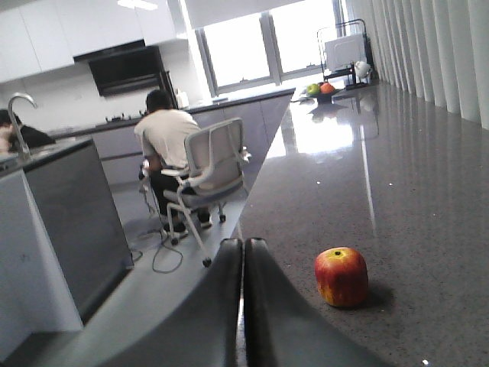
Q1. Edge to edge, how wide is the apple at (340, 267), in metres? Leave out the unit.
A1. 0.06

